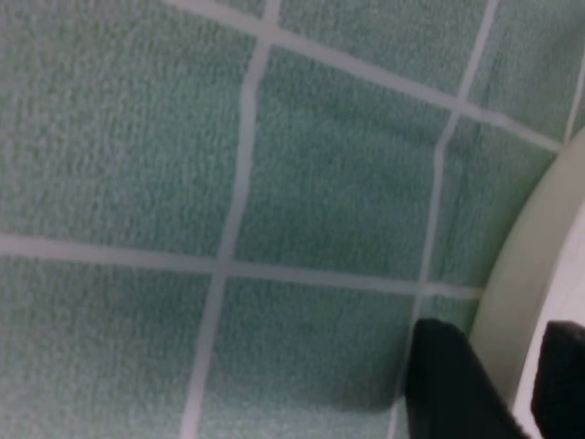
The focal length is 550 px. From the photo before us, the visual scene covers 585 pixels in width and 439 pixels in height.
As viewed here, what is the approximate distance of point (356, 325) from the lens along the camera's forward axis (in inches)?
4.09

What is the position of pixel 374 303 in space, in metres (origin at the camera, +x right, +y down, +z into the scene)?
(0.015, 0.015, 0.106)

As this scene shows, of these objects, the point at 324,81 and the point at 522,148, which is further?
the point at 522,148

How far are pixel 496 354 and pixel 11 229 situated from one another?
95mm

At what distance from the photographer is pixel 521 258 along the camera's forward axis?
12.2cm

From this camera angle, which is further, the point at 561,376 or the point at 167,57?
the point at 561,376

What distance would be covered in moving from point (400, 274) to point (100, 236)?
0.188 ft

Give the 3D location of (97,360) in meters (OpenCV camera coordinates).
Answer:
(-0.029, 0.020, 0.083)

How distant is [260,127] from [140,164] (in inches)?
0.76

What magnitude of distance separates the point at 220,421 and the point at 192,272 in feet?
0.085

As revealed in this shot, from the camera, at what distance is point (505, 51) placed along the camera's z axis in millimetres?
120

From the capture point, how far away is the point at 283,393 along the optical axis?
0.318 feet

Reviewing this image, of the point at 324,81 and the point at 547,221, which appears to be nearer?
the point at 324,81

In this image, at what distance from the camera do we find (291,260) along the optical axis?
0.307 feet

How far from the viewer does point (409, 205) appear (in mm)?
109

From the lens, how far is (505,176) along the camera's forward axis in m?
0.126

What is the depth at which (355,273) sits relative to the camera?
10.2 cm

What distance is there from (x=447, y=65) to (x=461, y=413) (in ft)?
0.218

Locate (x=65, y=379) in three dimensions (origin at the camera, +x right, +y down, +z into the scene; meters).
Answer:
(-0.033, 0.022, 0.081)

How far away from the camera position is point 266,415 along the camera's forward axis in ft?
0.315
